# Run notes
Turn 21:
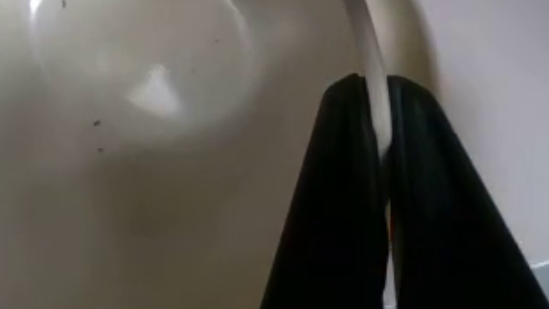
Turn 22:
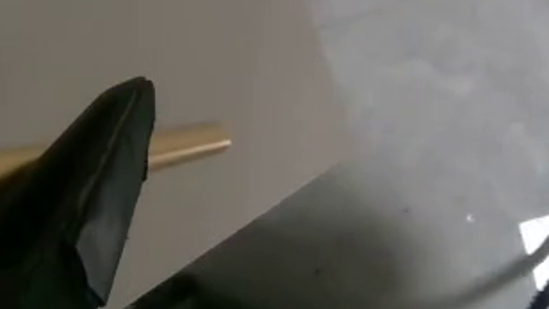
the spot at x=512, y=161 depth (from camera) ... 69 cm
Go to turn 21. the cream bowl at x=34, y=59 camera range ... 19 cm
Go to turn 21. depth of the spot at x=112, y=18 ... 19 cm
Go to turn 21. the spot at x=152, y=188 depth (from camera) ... 19 cm
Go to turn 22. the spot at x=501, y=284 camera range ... 71 cm
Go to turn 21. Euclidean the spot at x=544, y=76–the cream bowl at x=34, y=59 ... 16 cm
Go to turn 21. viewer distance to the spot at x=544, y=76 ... 18 cm
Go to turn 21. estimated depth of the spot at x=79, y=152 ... 19 cm
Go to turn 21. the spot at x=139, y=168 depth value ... 19 cm
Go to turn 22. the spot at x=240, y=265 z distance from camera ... 82 cm
